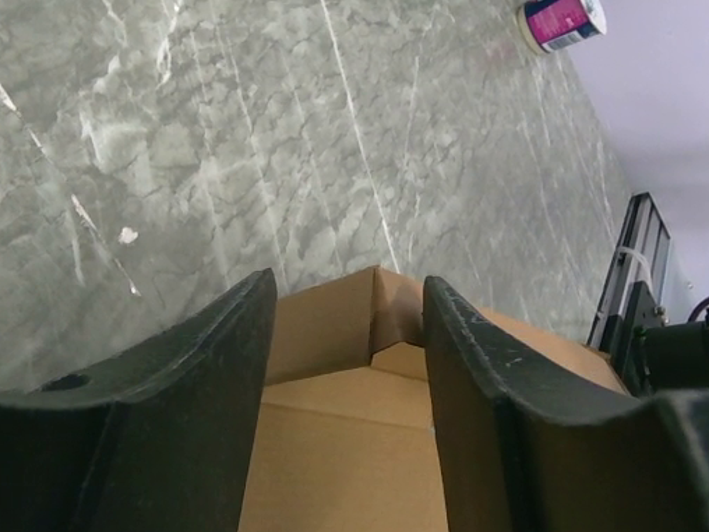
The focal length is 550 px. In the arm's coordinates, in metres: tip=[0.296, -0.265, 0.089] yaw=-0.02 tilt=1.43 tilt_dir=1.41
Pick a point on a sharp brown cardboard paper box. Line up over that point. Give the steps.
Sharp brown cardboard paper box: pixel (344, 469)
Where the gripper would land: (201, 338)
Offset right in the picture ≈ 0.075 m
Offset up in the picture ≈ -0.040 m
Picture right, in the arm's axes = (cos(yaw), sin(yaw)) = (cos(-0.02), sin(-0.02)) = (1.000, -0.020)
Picture up, in the arm's axes = (-sin(yaw), cos(yaw)) = (0.020, 1.000)
Move = offset right × picture right + offset up × picture up = 0.075 × (1.000, -0.020) + (-0.040) × (0.020, 1.000) = (0.074, -0.042) m
Target = tip + move = (0.296, -0.265) + (0.074, -0.042) = (0.370, -0.307) m
Length of the move = √(0.074² + (-0.042)²) = 0.085 m
Lined up to begin with (within 0.02 m)? 0.085 ≥ 0.02, so no
